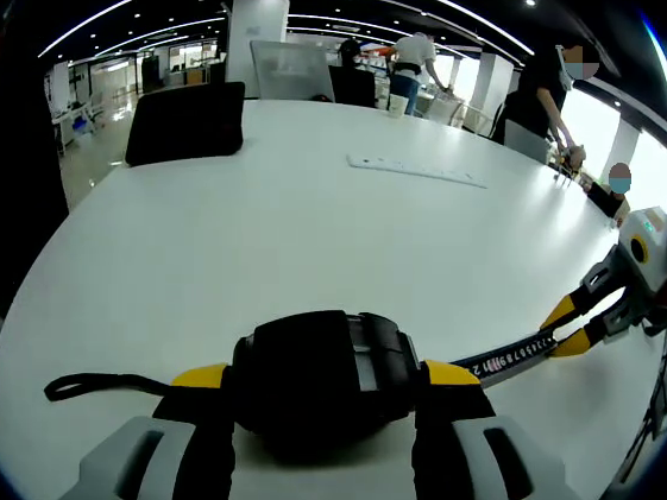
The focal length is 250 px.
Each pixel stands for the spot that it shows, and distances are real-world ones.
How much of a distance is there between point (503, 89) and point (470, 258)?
638.0 centimetres

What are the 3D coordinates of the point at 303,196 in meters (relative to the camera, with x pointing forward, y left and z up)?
(0.310, 0.037, 0.067)

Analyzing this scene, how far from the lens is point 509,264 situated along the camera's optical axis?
272 millimetres

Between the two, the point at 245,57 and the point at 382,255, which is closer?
the point at 382,255

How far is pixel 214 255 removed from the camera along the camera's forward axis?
217 mm

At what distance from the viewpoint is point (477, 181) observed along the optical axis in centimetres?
47.4

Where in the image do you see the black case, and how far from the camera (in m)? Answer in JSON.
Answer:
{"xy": [326, 359], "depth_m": 0.074}

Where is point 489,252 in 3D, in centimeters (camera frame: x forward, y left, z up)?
(28.2, -20.3, -0.3)

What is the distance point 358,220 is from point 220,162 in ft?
0.827

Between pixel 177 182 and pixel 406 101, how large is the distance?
0.769 m

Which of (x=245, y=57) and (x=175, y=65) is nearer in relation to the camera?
(x=245, y=57)

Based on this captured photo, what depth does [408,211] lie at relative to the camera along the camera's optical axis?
0.319 m

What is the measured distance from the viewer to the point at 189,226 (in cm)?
24.2

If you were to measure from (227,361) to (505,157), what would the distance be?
1.114 m

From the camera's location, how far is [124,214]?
0.802 ft

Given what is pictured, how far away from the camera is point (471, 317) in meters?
0.203

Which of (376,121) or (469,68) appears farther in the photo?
(469,68)

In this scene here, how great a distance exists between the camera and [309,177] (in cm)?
35.1
